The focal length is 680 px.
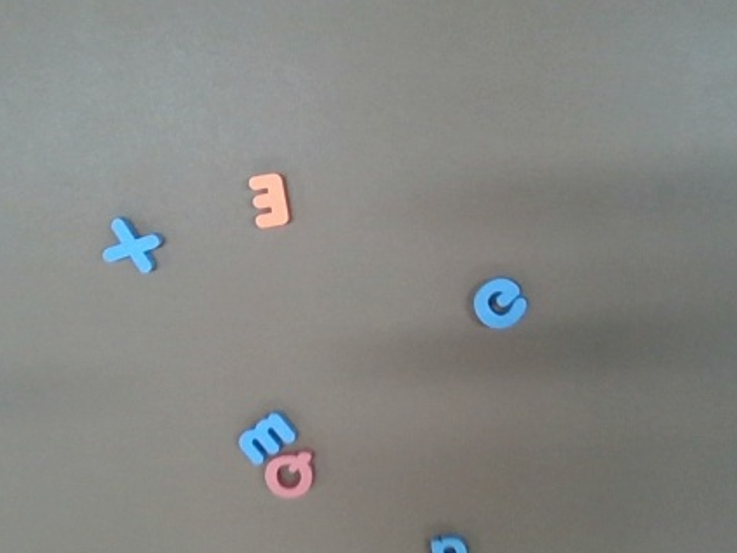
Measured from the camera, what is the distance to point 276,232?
1.427 feet

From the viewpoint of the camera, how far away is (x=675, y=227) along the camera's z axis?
431 mm

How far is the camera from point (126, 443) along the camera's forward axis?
1.517ft

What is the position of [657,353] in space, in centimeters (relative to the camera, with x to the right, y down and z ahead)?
(19.2, 5.1, 44.5)

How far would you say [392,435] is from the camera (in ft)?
1.503

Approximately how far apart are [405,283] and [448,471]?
13.7 centimetres

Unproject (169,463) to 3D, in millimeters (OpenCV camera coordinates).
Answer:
(-140, 132, 464)

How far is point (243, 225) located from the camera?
17.11 inches

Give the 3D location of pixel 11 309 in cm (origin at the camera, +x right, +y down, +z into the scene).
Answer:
(-23.9, 2.2, 44.6)

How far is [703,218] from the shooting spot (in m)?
0.430

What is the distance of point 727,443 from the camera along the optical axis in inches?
17.94

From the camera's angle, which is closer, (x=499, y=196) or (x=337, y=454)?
(x=499, y=196)

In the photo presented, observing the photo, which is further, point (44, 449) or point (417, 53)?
point (44, 449)

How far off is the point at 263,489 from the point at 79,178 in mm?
241

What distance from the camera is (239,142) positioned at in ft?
1.397

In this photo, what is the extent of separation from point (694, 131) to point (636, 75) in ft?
0.163

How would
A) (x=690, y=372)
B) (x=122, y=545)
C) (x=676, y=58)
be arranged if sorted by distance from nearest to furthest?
(x=676, y=58) < (x=690, y=372) < (x=122, y=545)

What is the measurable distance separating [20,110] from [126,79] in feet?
0.231

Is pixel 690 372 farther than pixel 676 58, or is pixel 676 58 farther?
pixel 690 372

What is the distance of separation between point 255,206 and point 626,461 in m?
0.305

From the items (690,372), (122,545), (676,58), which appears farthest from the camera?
(122,545)

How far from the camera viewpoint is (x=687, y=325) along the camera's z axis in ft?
1.449

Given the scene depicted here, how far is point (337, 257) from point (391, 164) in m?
0.067
